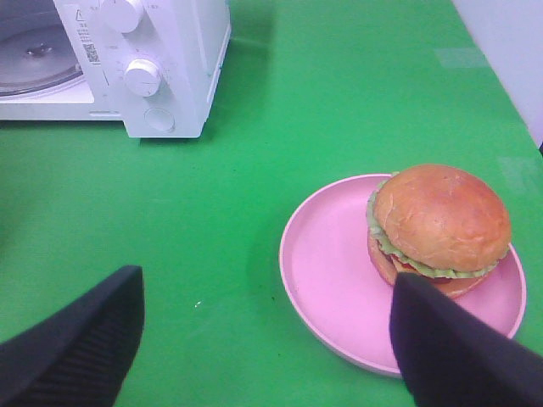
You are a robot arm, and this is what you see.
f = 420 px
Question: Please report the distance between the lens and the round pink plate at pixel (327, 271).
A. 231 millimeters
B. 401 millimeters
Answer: B

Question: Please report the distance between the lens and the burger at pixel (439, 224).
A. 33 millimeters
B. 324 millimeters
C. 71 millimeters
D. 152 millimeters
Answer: B

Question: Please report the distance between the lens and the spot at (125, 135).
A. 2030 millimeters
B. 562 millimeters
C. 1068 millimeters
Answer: B

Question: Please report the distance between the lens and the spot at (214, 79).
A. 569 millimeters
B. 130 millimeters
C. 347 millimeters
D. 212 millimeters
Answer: A

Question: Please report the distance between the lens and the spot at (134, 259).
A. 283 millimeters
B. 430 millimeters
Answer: B

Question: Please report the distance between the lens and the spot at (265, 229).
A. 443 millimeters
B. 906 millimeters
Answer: A

